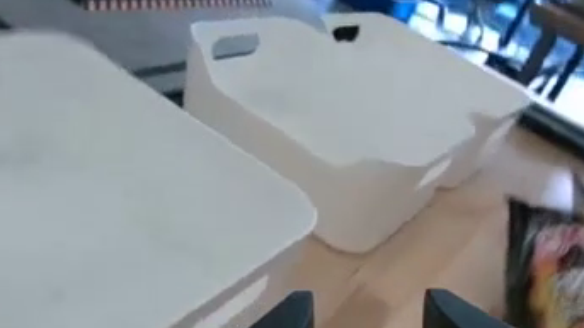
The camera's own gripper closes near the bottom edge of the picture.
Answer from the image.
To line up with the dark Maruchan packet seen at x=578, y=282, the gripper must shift right.
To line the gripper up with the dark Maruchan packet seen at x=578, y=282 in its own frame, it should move 15.9 centimeters right and 10.6 centimeters down.
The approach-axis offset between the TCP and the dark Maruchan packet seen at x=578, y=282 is 22.7 centimeters.
